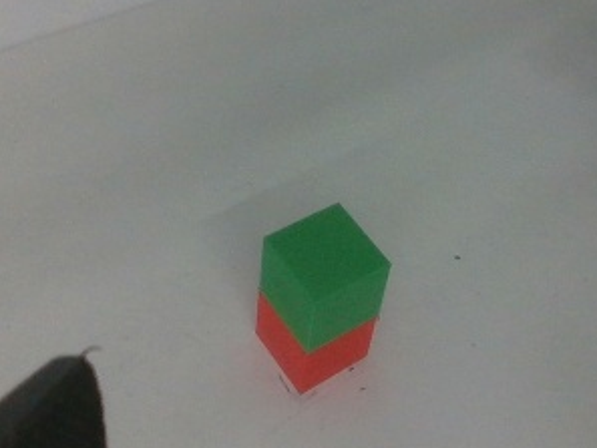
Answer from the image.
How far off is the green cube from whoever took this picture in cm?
47.3 centimetres.
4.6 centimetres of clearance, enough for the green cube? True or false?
False.
